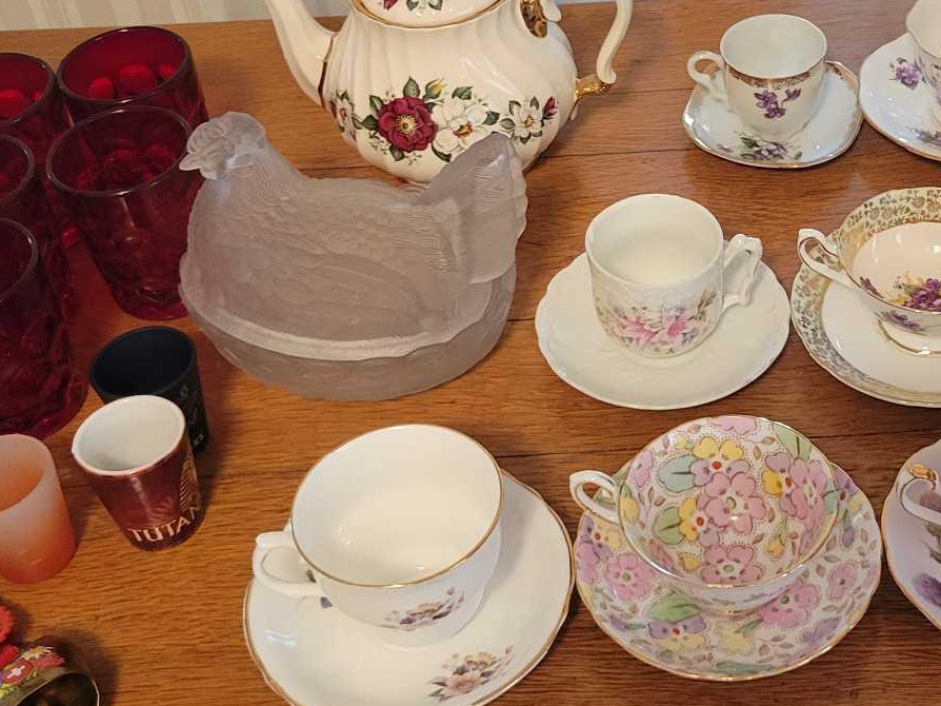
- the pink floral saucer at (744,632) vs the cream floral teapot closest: the pink floral saucer
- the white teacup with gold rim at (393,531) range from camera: 95 cm
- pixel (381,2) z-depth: 108 cm
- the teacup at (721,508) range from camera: 95 cm
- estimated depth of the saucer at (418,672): 91 cm
